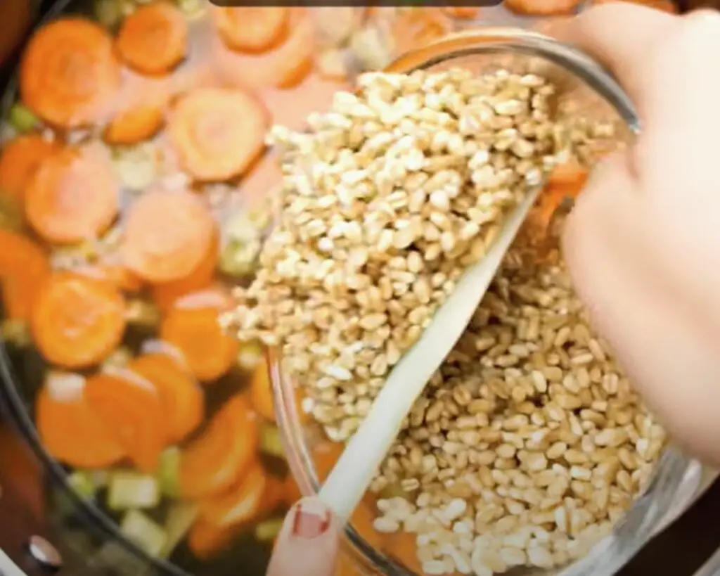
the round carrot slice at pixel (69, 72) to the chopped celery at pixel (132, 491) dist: 121 millimetres.
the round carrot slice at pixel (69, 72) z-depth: 375 millimetres.
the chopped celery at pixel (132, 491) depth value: 372 millimetres.
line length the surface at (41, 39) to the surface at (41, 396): 103 millimetres.
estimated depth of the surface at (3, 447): 373 millimetres.
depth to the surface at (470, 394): 332 millimetres.
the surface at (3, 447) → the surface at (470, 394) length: 137 millimetres.
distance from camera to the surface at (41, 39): 377 millimetres.
